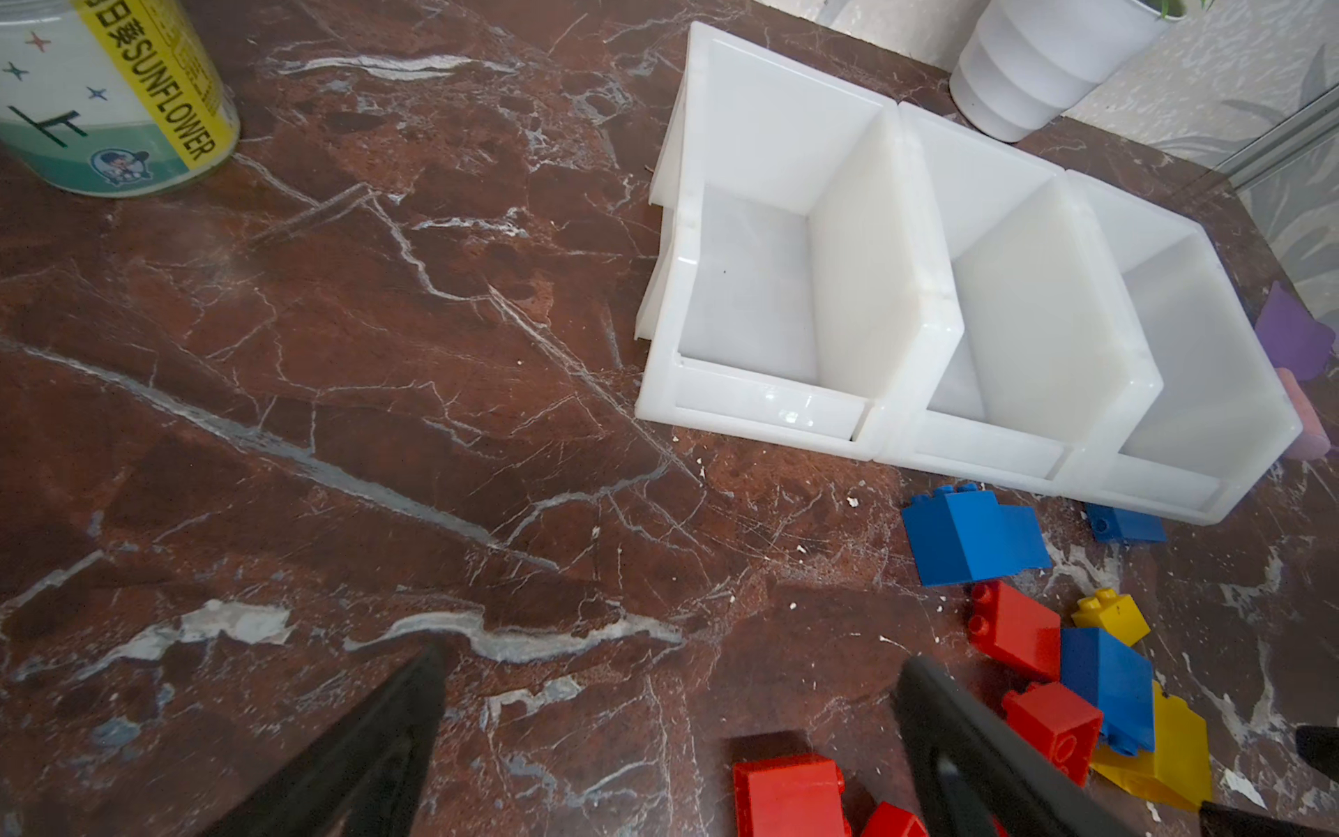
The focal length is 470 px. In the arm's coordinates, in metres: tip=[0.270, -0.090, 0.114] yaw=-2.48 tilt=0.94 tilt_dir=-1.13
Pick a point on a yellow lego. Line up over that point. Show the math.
Yellow lego: pixel (1169, 777)
Where the gripper would land: (584, 672)
Gap right in the image: about 0.260 m
Gap up in the image: about -0.043 m
Image right, in the arm's axes = (cos(yaw), sin(yaw)) = (cos(-2.48), sin(-2.48)) = (-0.789, -0.614)
Image up, in the arm's axes = (-sin(yaw), cos(yaw)) = (0.614, -0.789)
Move = gap right * image right + gap up * image up = 0.260 * (-0.789, -0.614) + (-0.043) * (0.614, -0.789) = (-0.232, -0.126) m
Target = tip + move = (0.270, -0.090) + (-0.232, -0.126) = (0.038, -0.216) m
Length of the move = sqrt((-0.232)^2 + (-0.126)^2) = 0.264 m
Lined up to begin with (within 0.02 m)? 0.264 >= 0.02, so no
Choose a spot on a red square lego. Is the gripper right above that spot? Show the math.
Red square lego: pixel (1015, 629)
Where the gripper would land: (584, 672)
Gap right in the image: about 0.211 m
Gap up in the image: about 0.014 m
Image right, in the arm's axes = (cos(yaw), sin(yaw)) = (cos(-2.48), sin(-2.48)) = (-0.789, -0.614)
Image up, in the arm's axes = (-sin(yaw), cos(yaw)) = (0.614, -0.789)
Move = gap right * image right + gap up * image up = 0.211 * (-0.789, -0.614) + 0.014 * (0.614, -0.789) = (-0.158, -0.141) m
Target = tip + move = (0.270, -0.090) + (-0.158, -0.141) = (0.112, -0.231) m
Length of the move = sqrt((-0.158)^2 + (-0.141)^2) = 0.212 m
Lined up (within 0.02 m)? 0.212 >= 0.02, so no
